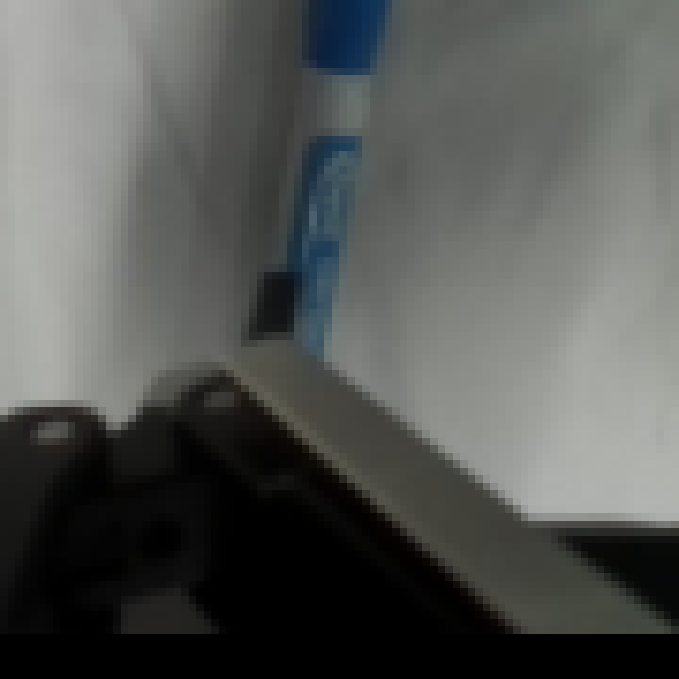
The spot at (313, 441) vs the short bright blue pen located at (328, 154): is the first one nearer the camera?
Yes
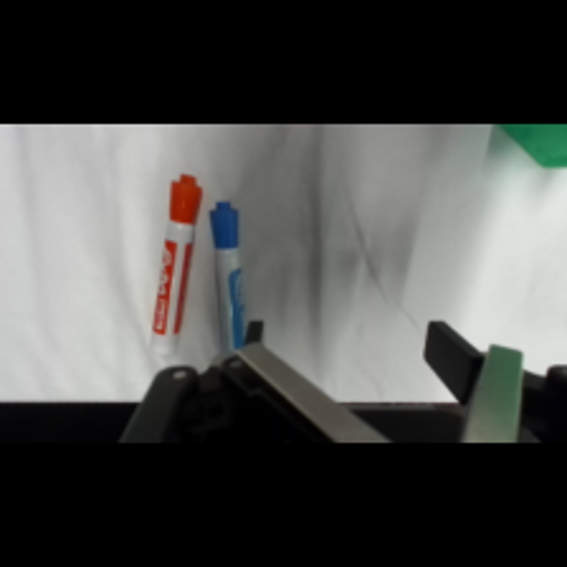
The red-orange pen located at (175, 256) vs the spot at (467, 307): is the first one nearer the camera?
Yes
